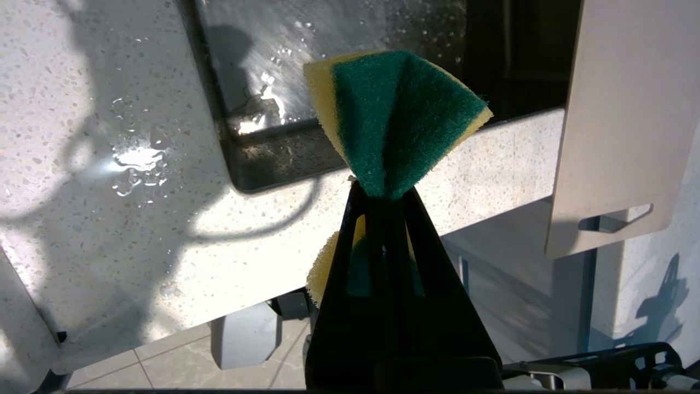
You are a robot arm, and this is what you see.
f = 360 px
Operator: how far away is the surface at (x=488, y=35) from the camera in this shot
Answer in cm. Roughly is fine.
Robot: 58 centimeters
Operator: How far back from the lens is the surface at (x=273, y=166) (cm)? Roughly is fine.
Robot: 36 centimeters
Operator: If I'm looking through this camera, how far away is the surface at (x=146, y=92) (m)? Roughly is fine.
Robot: 0.25 meters
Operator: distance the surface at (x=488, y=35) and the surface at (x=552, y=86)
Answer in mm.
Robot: 153 millimeters
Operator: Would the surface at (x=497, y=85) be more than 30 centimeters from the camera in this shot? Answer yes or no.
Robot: Yes
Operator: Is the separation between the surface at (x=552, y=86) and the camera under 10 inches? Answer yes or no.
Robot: No
